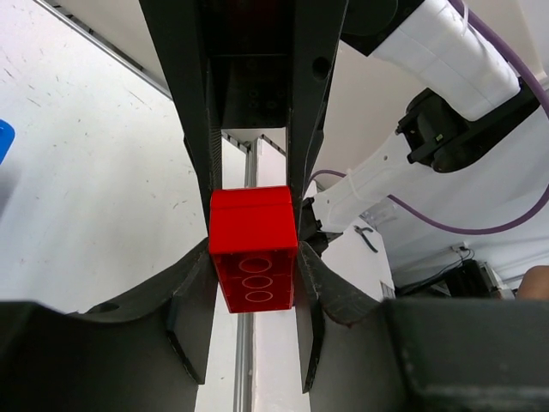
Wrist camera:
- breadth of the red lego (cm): 3
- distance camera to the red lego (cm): 12
